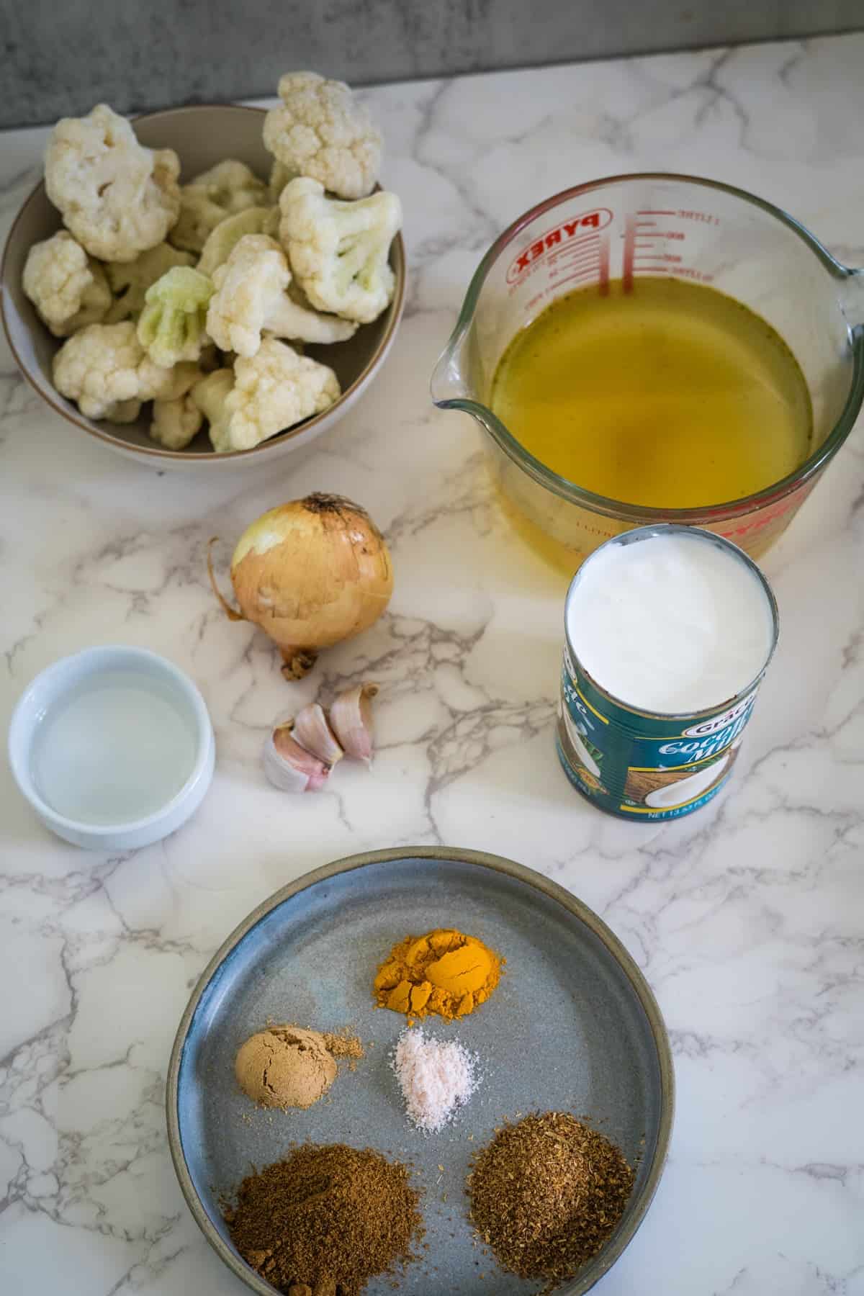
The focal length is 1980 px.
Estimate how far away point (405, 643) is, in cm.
86.6
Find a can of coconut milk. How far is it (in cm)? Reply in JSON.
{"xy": [661, 669], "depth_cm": 73.5}
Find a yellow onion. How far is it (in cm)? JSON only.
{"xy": [309, 577], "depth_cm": 81.3}
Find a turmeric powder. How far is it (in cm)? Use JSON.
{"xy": [437, 975], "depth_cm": 78.5}
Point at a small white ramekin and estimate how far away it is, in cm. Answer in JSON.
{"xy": [56, 693], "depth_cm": 83.0}
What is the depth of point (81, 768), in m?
0.828
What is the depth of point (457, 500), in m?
0.887
